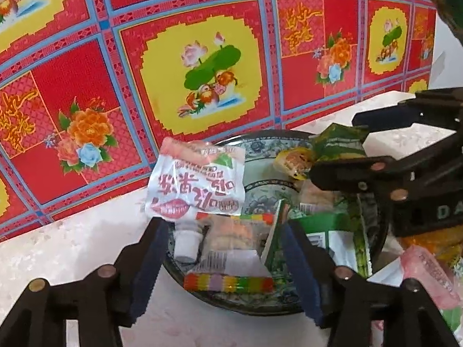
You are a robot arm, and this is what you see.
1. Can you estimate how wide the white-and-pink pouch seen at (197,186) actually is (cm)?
The real-world width of the white-and-pink pouch seen at (197,186) is close to 6.8 centimeters.
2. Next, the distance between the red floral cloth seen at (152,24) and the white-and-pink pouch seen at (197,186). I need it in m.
The estimated distance from the white-and-pink pouch seen at (197,186) to the red floral cloth seen at (152,24) is 0.136 meters.
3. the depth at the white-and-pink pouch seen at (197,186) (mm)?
The white-and-pink pouch seen at (197,186) sits 172 millimeters from the camera.
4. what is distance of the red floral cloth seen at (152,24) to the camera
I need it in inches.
From the viewpoint of this photo, the red floral cloth seen at (152,24) is 7.0 inches away.
